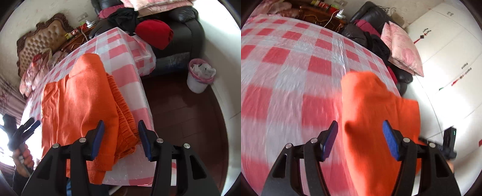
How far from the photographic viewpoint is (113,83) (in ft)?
0.49

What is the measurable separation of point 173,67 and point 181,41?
0.25m

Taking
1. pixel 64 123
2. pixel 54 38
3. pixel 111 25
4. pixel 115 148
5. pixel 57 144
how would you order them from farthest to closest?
pixel 54 38 > pixel 111 25 > pixel 64 123 > pixel 115 148 > pixel 57 144

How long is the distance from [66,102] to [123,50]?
0.662ft

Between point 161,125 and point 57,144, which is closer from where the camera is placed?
point 57,144

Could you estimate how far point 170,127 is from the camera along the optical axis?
2.025 feet

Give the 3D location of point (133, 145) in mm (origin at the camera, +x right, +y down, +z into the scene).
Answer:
(17, 57, 109)

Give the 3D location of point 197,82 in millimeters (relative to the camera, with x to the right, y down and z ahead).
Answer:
(570, -136, 516)

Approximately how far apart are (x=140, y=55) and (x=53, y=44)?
157.1cm

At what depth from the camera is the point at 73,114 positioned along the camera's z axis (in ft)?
0.51

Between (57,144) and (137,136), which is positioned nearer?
(57,144)

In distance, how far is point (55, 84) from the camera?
23.8cm

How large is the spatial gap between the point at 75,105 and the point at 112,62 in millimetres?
146

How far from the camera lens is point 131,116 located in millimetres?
124

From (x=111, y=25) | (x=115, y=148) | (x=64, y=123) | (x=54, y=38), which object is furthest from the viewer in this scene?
(x=54, y=38)

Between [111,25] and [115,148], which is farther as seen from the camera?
[111,25]

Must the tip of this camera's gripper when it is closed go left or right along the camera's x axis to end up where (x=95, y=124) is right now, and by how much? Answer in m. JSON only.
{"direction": "left", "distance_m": 0.035}

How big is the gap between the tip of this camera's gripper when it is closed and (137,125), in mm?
25

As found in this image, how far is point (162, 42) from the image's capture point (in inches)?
16.97

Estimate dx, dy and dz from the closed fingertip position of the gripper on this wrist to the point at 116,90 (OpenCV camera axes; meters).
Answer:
(-0.008, -0.050, 0.013)

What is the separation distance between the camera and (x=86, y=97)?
0.14 m

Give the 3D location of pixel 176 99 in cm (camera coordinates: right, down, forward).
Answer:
(46.2, 0.0, 68.2)

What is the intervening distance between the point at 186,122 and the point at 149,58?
540mm

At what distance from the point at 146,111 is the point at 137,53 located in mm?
448

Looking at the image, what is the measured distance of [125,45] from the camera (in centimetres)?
25.7

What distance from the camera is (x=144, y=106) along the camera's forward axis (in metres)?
0.15

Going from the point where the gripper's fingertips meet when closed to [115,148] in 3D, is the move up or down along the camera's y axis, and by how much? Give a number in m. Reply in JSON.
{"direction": "down", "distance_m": 0.023}
